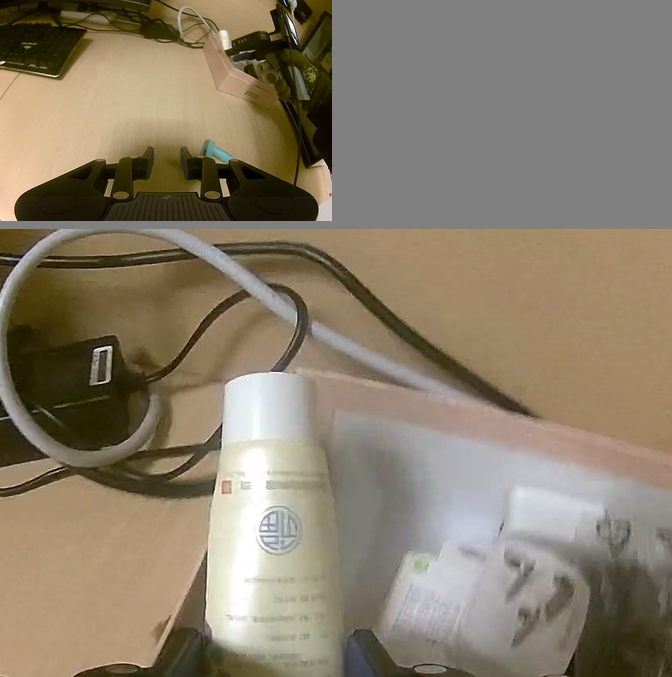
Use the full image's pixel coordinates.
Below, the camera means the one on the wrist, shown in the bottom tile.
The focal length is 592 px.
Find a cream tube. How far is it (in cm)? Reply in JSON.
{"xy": [274, 571], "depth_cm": 13.3}
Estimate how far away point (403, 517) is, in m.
0.241
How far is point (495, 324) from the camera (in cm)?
22.4
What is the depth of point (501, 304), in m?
0.216
